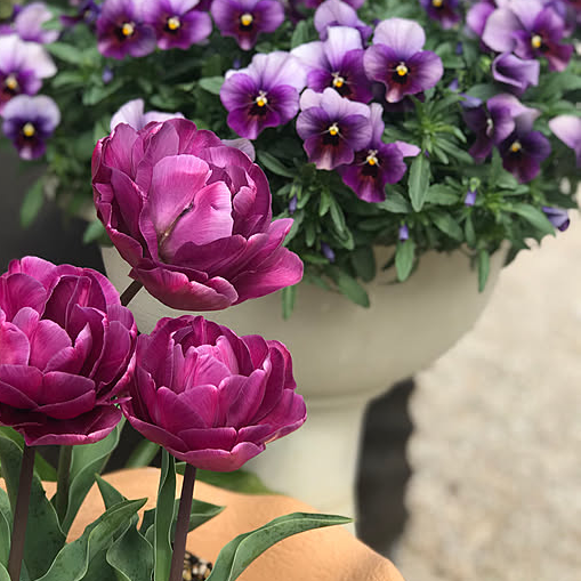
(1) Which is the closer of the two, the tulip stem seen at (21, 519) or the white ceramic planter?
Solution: tulip stem
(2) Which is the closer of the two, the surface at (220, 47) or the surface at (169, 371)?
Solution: surface at (169, 371)
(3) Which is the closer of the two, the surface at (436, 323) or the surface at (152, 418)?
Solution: surface at (152, 418)
